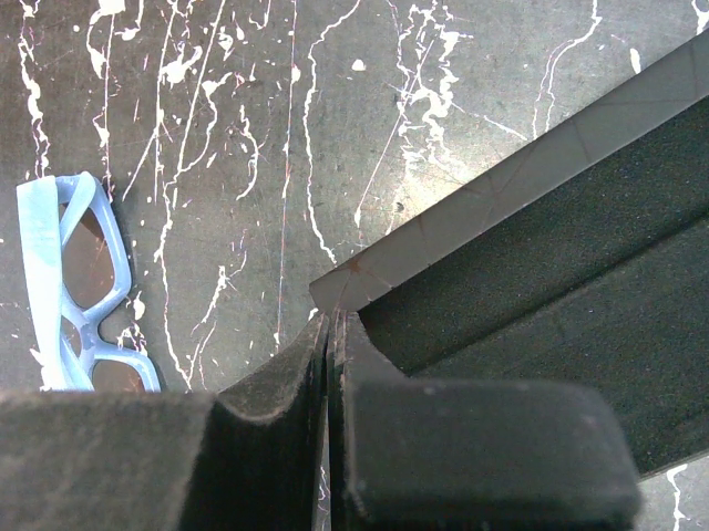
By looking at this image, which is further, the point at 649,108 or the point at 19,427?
the point at 649,108

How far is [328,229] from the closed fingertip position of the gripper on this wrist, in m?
0.047

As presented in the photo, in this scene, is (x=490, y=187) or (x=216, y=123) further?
(x=216, y=123)

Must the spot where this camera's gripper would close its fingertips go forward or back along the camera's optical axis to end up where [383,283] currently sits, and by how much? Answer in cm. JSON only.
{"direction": "forward", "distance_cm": 3.1}

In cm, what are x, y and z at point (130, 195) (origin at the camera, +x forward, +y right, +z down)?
(20.1, -10.4, -3.5)

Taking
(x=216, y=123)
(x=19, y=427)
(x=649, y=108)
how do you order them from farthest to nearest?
(x=216, y=123) > (x=649, y=108) > (x=19, y=427)

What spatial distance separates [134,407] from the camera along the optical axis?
3.3cm

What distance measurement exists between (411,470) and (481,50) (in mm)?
171

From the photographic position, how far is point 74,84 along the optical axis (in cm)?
20.4

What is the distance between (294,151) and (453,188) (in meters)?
0.068

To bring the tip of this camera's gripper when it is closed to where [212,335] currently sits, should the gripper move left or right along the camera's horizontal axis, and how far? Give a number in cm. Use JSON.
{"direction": "left", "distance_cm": 5.7}

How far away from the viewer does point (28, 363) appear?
219 millimetres

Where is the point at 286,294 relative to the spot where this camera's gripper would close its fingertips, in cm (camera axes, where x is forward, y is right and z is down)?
(3.9, -2.2, -0.6)

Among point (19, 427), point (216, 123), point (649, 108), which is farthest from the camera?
point (216, 123)

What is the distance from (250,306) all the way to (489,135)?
0.399 ft

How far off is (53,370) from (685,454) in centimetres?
24.9

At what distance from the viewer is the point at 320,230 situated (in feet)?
0.602

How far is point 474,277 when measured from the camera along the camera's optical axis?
17.5cm

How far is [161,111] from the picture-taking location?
7.68 inches

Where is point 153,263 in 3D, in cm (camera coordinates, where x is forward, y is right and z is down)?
(20.1, -9.3, -0.3)

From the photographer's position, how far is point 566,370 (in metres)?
0.169

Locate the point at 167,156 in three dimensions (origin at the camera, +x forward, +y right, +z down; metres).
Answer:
(0.196, -0.085, -0.051)

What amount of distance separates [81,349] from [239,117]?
13.2cm

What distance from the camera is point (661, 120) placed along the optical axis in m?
0.155

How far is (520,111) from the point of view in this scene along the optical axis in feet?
0.541

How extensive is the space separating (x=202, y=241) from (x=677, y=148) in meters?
0.192
